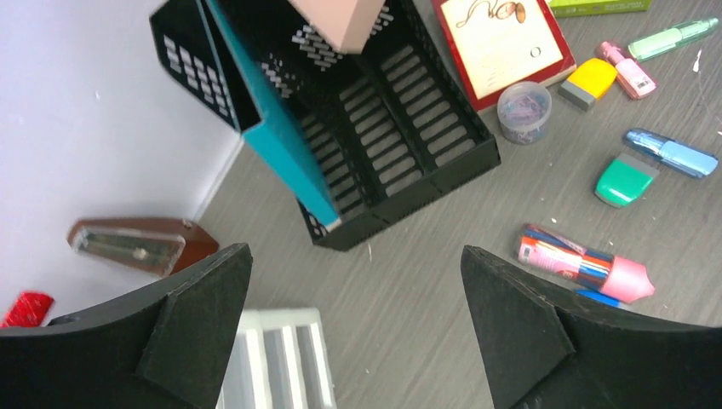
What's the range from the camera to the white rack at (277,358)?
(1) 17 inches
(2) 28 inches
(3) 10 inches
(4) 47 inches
(1)
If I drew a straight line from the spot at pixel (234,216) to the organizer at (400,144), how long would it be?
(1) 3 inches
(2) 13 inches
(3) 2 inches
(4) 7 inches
(2)
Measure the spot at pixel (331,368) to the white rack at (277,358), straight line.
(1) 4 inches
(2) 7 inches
(1)
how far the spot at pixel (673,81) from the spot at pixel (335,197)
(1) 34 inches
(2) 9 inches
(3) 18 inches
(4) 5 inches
(3)
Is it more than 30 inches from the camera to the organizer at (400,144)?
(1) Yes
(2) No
(2)
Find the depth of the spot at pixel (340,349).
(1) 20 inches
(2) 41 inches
(1)
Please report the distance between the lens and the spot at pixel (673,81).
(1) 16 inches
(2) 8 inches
(1)
